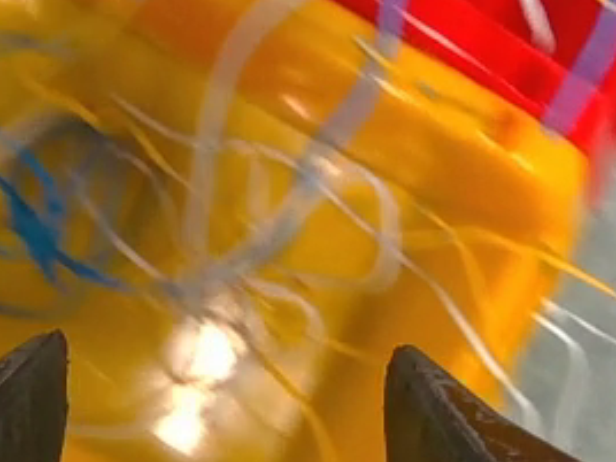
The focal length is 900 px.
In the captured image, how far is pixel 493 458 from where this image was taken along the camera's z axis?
0.313 feet

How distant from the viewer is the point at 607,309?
0.270m

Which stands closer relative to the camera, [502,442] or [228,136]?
[502,442]

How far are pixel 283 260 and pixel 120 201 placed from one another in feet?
0.148

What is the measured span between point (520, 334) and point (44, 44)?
129 millimetres

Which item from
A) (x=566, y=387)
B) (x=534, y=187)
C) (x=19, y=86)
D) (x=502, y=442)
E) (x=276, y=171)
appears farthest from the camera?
(x=566, y=387)

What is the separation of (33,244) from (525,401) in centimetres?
14.7

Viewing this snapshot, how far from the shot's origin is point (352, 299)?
0.241 metres

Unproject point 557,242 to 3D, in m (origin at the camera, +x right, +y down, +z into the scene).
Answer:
(0.056, 0.003, 0.206)

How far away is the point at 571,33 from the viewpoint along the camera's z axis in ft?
0.735

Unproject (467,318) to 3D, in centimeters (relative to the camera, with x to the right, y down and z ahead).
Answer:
(3.7, 2.0, 21.0)

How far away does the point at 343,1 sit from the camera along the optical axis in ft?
0.502

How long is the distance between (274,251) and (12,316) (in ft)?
0.216

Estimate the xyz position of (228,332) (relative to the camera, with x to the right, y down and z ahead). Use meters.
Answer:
(-0.021, 0.026, 0.231)

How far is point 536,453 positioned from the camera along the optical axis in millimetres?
97

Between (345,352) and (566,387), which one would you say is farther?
(566,387)

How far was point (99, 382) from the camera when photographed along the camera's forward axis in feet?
0.729

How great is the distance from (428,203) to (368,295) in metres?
0.032

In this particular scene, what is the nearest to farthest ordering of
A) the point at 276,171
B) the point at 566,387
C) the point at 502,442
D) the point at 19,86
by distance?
the point at 502,442 → the point at 19,86 → the point at 276,171 → the point at 566,387

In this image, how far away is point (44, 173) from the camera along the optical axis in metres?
0.211

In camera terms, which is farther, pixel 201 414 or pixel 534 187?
pixel 201 414

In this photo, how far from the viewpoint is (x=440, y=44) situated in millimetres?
159

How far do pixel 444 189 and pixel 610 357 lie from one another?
100mm
